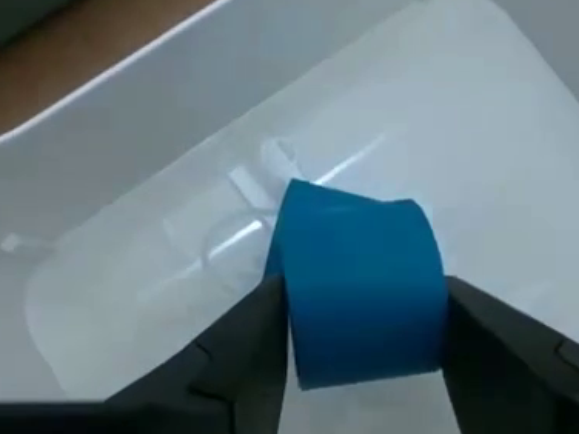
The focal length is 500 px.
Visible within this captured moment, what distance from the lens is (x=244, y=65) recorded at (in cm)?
14.2

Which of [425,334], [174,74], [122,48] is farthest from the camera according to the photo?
[122,48]

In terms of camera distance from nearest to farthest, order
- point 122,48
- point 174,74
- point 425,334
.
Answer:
point 425,334
point 174,74
point 122,48

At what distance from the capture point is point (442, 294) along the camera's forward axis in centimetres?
9.3

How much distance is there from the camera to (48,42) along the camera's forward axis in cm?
15.7

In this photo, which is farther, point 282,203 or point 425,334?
point 282,203

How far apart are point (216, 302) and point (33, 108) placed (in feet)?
0.269

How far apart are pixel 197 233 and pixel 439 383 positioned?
83 mm

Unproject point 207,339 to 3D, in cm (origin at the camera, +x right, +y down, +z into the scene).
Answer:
(-1.2, 1.9, 7.6)

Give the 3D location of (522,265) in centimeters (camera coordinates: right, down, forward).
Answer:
(7.0, 1.5, 14.6)

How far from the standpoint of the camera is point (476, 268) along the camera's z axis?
14.6cm

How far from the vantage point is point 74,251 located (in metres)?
0.146

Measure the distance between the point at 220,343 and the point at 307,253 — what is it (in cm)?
3.0

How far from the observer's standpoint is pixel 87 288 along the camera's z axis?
14.4 cm

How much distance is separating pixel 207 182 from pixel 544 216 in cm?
10.3

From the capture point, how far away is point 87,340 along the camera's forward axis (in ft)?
0.466

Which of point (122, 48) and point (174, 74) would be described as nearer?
point (174, 74)

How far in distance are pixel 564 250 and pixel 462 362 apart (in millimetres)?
83

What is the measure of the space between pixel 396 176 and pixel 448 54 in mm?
43

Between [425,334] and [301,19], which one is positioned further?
[301,19]

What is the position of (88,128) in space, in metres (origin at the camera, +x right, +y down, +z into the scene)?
(-0.052, -0.023, 0.132)

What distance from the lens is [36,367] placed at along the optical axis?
14.3 centimetres

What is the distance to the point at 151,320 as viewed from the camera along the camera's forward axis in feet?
0.469
